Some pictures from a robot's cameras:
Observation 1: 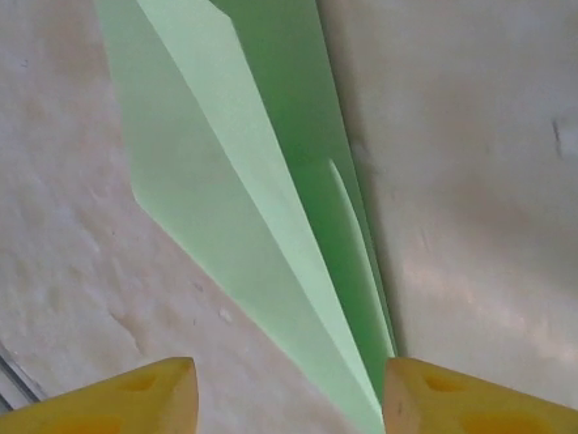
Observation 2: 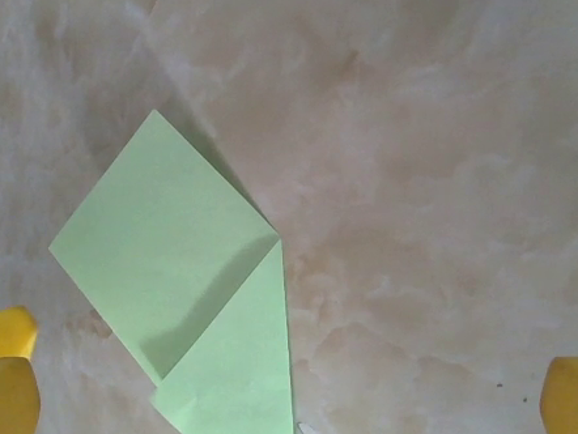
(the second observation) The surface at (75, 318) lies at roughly 0.352 metres from the camera.
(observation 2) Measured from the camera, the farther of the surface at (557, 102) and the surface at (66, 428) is the surface at (66, 428).
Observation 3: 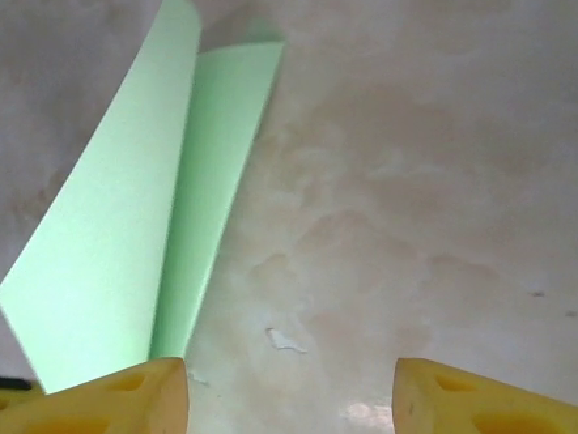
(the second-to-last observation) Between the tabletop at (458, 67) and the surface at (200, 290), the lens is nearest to the tabletop at (458, 67).
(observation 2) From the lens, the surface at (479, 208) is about 0.171 metres away.
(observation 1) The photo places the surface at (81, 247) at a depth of 0.235 metres.
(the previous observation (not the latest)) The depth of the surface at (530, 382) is 0.164 metres.
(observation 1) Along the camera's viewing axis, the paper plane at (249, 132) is 0.160 metres out.
